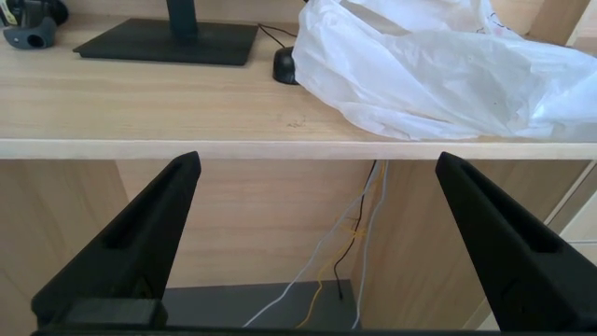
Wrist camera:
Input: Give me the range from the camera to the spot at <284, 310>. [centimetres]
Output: Looks like 108 centimetres.
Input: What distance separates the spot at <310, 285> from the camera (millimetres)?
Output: Depth: 1144 millimetres.
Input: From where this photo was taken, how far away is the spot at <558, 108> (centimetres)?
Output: Its depth is about 21 centimetres.
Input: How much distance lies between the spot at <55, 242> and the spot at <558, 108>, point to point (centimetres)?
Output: Looks like 76 centimetres.
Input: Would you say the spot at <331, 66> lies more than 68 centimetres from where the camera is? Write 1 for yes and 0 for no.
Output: 0
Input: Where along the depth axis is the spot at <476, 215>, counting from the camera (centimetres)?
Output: Maybe 10 centimetres.
